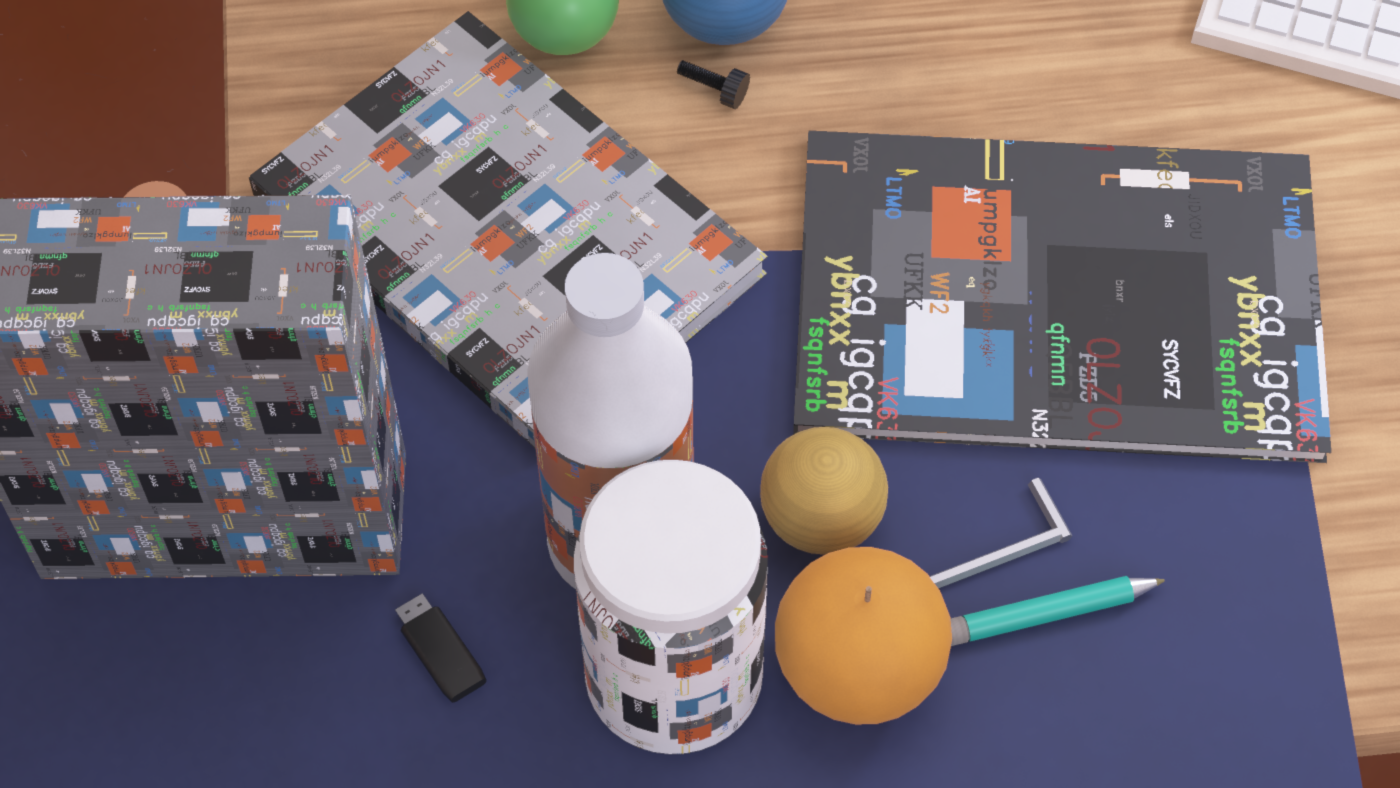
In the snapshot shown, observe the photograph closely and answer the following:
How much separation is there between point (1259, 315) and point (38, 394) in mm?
560

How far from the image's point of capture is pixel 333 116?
123.7 cm

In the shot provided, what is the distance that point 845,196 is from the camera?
1218 mm

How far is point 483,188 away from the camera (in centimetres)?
121.5

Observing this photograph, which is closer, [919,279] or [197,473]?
[197,473]

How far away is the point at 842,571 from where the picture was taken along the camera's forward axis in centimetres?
105.3

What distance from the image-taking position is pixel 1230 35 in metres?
1.264

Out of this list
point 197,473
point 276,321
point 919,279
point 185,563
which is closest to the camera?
point 276,321

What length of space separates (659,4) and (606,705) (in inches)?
15.92

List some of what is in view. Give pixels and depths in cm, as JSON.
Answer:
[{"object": "marker", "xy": [1049, 608], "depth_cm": 110.5}, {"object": "ball", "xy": [824, 490], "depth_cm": 108.7}]

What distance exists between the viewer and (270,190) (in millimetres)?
1214

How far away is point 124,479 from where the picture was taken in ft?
3.433

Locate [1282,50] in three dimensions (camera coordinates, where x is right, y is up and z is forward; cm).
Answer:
(29.2, 17.2, 125.9)

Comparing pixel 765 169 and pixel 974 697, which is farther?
pixel 765 169

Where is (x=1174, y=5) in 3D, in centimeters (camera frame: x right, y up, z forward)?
(24.4, 20.0, 129.1)

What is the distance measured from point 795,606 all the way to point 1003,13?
0.386m

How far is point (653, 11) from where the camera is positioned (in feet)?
4.232

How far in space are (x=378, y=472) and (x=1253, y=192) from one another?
0.455m
